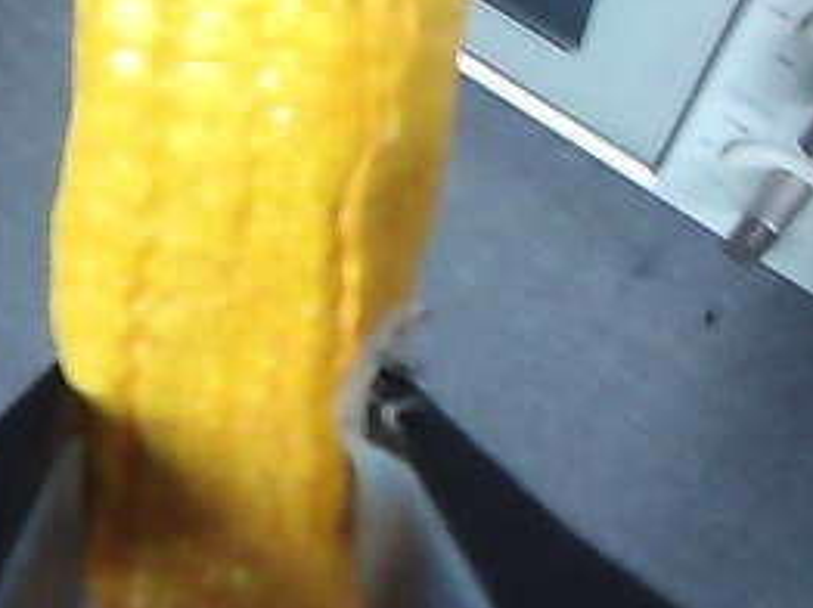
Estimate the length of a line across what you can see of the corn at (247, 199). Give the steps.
Actual span ≈ 3.1 cm
Opposite edges: (59, 184), (433, 215)
Apparent span = √((433 − 59)² + (215 − 184)²) = 375 px
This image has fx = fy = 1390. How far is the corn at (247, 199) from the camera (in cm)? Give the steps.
Depth = focal length × actual span / apparent span = 1390 × 3.1 / 375 = 11.5 cm
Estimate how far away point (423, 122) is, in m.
0.112
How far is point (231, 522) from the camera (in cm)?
11.6
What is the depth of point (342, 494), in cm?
11.8
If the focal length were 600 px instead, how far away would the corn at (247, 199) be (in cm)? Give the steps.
Depth = focal length × actual span / apparent span = 600 × 3.1 / 375 = 5.0 cm
